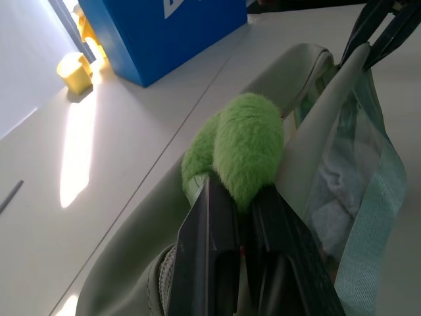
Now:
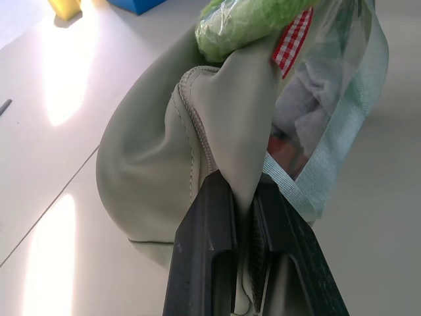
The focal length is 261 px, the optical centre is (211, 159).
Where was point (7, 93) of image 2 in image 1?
[19, 174]
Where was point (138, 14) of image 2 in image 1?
[144, 86]
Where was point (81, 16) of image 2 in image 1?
[91, 90]
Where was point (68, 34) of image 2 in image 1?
[79, 109]
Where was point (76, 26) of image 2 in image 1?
[87, 100]
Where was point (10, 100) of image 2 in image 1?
[22, 181]
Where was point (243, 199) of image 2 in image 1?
moved
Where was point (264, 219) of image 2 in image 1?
on the gripper
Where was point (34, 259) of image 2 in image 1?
out of view
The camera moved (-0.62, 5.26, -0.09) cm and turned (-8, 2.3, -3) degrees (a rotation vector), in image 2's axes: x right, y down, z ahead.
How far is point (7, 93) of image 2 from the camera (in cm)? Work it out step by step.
Match in image 1: (19, 174)
Lens distortion: small
With the camera's turn undone = (19, 174) rotated by (8, -2.3, 3) degrees = (2, 127)
Disparity in y = 127 - 93 = 34 px
Pixels from centre = 127 - 159 = -32 px
Depth = (focal length × move down - pixels from centre × move ahead) / disparity = (261 × 5.26 - (-32) × (-0.09)) / 34 = (1372.86 - 2.88) / 34 = 1369.98 / 34 = 40.3 cm
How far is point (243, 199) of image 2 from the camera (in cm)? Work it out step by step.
Match in image 1: it moved, so can't triangulate
Depth by eye ≈ 7.5 cm
